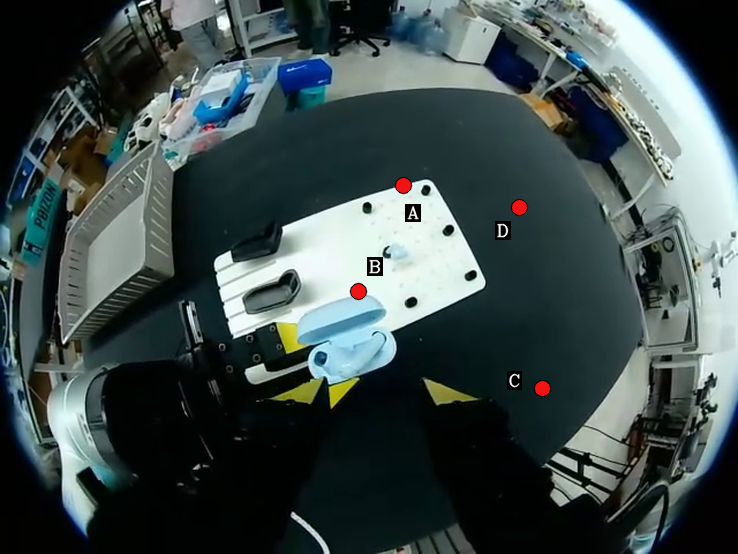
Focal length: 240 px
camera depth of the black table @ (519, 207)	0.313 m.
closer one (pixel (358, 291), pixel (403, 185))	Pixel (358, 291).
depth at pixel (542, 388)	0.263 m.
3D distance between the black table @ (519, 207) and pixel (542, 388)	0.273 m.
